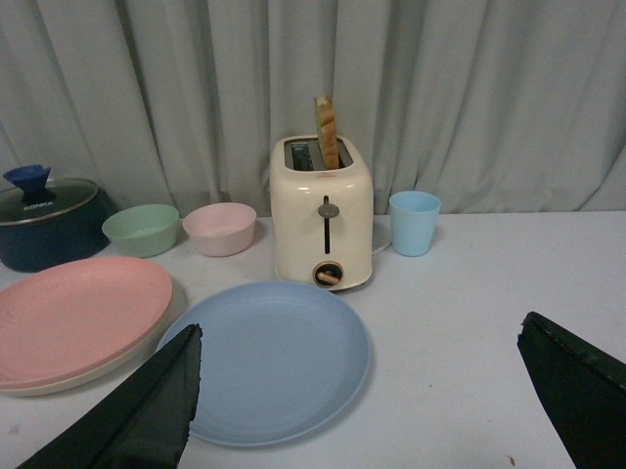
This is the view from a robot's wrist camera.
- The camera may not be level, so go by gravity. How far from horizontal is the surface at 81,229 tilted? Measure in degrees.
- 87°.
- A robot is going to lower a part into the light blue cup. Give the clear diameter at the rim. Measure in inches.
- 2.7 inches.
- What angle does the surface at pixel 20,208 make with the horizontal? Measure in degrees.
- 10°.
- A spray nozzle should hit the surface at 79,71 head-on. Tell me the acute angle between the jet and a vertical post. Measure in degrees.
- 84°.
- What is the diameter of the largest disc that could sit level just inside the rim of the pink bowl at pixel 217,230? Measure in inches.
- 4.3 inches.
